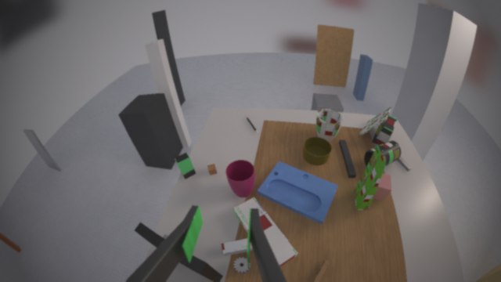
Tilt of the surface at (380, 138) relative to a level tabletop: 90 degrees
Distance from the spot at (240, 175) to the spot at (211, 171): 0.088 m
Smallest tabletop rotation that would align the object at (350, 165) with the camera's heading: 11 degrees
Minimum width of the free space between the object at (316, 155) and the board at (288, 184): 0.046 m
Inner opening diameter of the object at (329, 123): 0.078 m
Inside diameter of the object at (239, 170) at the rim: 0.063 m
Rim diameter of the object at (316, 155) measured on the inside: 0.082 m
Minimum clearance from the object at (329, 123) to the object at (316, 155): 0.022 m
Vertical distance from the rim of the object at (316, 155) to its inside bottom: 0.035 m
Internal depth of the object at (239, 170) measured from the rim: 0.078 m
